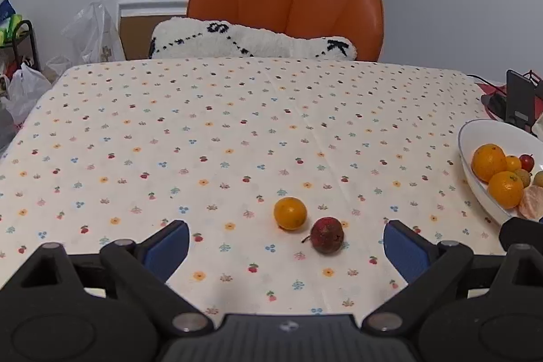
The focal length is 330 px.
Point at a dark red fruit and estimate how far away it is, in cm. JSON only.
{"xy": [327, 231], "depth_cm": 22.3}
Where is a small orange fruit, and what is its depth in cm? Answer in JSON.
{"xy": [488, 158], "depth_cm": 30.2}
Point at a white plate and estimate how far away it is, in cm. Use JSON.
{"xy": [515, 142], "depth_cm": 35.6}
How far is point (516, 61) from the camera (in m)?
0.900
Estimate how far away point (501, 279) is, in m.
0.065
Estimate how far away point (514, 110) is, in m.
0.436
